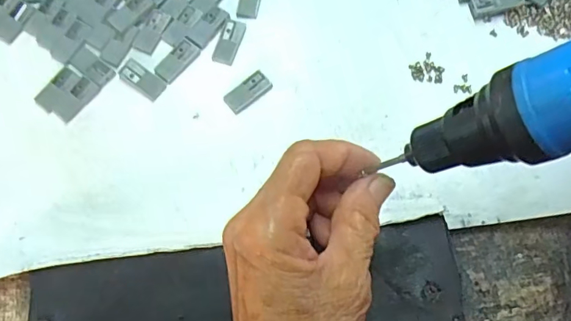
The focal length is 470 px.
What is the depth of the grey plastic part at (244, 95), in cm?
27.7
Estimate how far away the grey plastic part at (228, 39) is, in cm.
28.7
